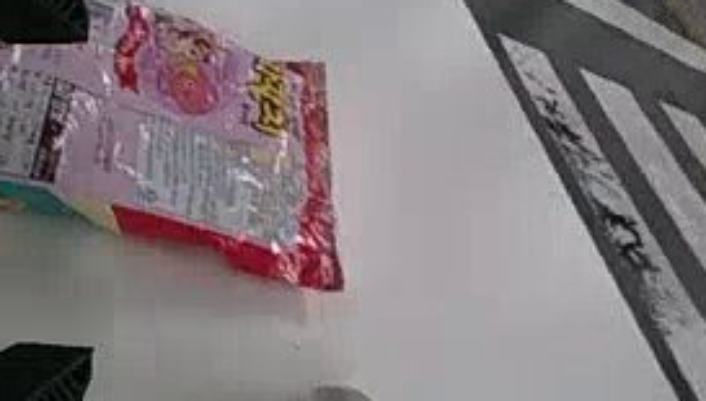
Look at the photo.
1. Depth reading at pixel (350,42), in cm? Leave out the unit.
53.4
2. How big is the depth gap between pixel (420,309) and pixel (171,347), in cm? Leave out the unit.
12.0
3. Let me know the depth of pixel (166,112). In cm, please. Leave out the unit.
28.9
4. Report the depth value at pixel (440,122). In cm, please. Leave out the unit.
54.8
5. Measure the straight-line distance from pixel (166,112) to pixel (420,309). In cm, please. Leave out the unit.
21.4
6. is the camera less than 200cm away from pixel (634,210)
No.
7. I want to know how far pixel (278,301) is from the camera. In cm, please. Leave out the unit.
32.4
